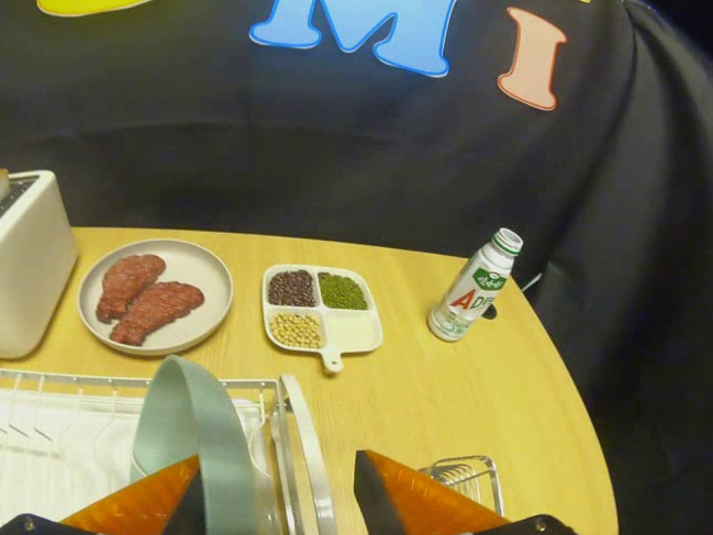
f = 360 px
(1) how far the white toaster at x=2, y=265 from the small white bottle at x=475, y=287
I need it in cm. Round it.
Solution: around 53 cm
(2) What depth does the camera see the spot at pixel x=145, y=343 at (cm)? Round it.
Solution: around 35 cm
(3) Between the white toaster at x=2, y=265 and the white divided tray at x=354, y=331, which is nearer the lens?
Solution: the white toaster
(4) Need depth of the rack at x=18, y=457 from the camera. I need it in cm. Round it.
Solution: around 18 cm
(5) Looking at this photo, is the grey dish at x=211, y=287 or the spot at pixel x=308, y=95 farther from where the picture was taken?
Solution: the spot at pixel x=308, y=95
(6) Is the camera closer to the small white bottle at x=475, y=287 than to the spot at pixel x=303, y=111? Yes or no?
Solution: yes
